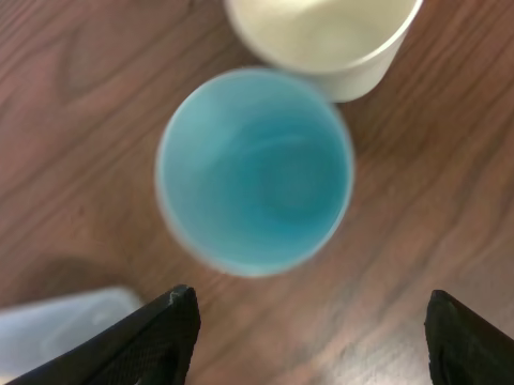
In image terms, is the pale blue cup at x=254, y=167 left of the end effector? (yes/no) Yes.
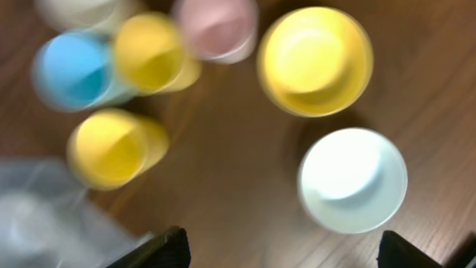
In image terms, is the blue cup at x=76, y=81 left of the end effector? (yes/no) Yes.
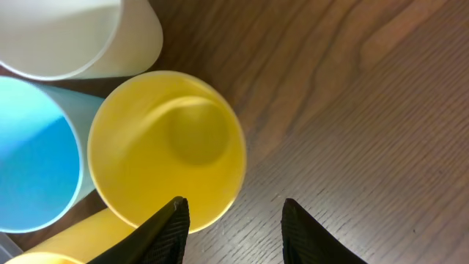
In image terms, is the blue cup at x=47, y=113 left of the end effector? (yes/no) Yes.
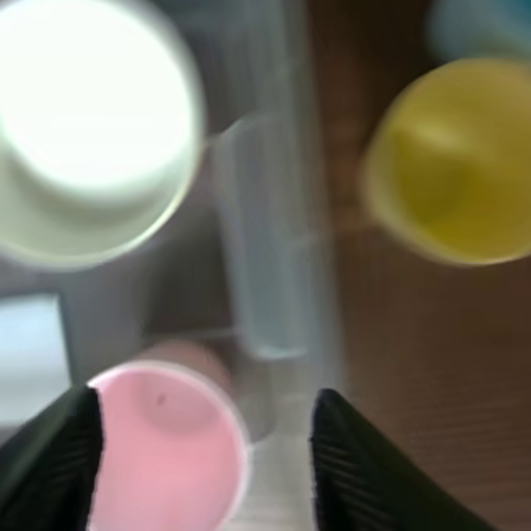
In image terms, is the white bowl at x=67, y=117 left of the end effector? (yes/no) Yes.
